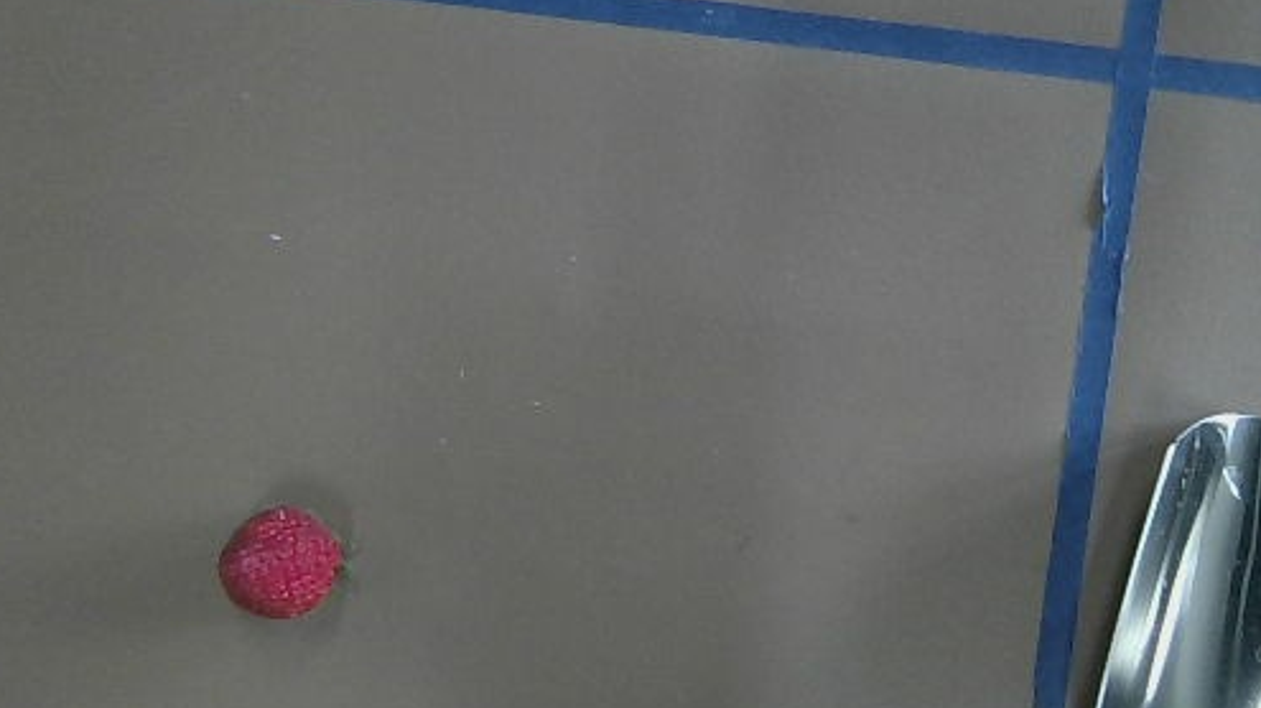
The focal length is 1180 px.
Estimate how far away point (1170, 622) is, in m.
0.317
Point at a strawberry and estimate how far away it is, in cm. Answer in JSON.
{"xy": [284, 556], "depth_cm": 32.1}
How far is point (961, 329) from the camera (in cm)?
33.5
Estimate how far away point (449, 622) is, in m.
0.342
